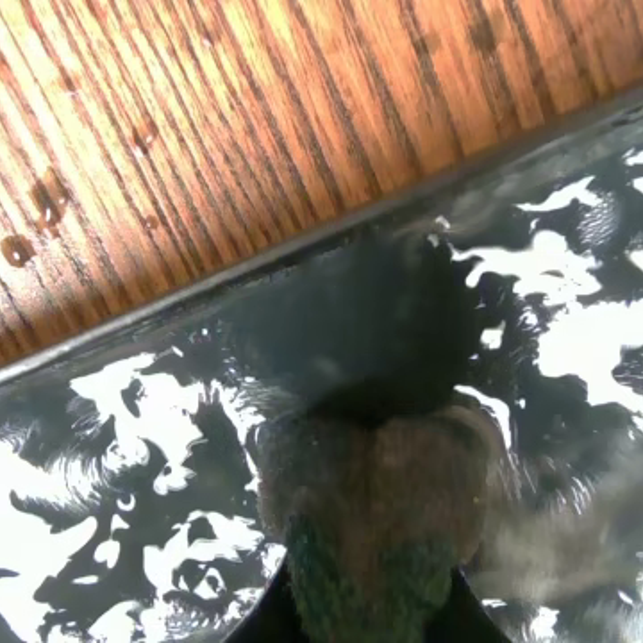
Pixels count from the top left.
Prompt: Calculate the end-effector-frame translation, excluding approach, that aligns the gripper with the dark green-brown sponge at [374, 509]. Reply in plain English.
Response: The horizontal and vertical correction to target the dark green-brown sponge at [374, 509] is 0.002 m right and 0.017 m up.

